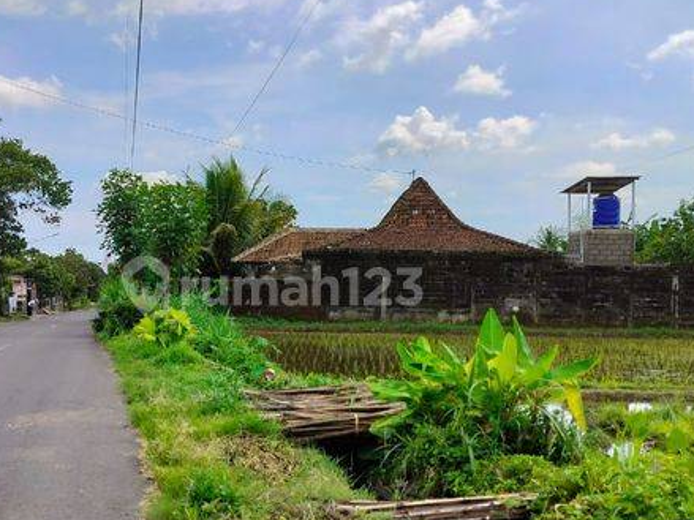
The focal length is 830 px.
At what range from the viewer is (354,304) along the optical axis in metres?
28.2

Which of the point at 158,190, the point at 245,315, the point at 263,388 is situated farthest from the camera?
the point at 245,315

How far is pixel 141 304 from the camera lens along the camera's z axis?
21325mm

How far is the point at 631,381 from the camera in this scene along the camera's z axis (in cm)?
1376

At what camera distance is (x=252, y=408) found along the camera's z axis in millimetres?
8295

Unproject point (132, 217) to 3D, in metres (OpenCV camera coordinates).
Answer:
(-6.67, -1.33, 25.32)

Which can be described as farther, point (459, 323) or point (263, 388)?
point (459, 323)

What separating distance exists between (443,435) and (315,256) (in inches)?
846

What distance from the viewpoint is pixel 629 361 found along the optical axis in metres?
17.2

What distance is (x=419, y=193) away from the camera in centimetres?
3096

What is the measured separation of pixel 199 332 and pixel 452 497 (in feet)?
35.3

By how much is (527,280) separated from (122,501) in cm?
2370

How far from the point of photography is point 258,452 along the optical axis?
22.4 ft

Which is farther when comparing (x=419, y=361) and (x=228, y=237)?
(x=228, y=237)

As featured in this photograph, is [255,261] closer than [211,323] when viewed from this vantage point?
No

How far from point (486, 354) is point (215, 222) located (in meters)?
28.3

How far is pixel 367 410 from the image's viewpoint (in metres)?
7.60

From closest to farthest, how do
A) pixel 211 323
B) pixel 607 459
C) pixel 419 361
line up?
pixel 607 459 → pixel 419 361 → pixel 211 323

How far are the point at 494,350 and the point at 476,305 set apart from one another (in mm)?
21209

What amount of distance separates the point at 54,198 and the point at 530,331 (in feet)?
91.8

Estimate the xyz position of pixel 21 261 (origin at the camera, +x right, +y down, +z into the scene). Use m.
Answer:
(-18.13, 0.07, 44.87)

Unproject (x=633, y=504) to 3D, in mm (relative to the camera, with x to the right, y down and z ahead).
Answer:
(1655, 1427, 4948)

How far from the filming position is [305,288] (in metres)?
28.3
